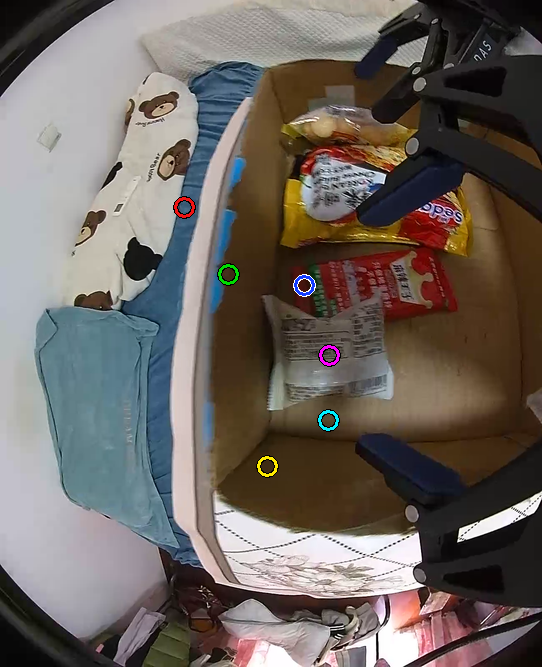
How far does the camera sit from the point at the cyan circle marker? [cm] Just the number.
19.0
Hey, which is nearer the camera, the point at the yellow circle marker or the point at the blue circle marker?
point at the yellow circle marker
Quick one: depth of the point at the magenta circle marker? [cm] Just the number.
16.1
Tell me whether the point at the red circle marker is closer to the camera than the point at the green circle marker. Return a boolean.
False
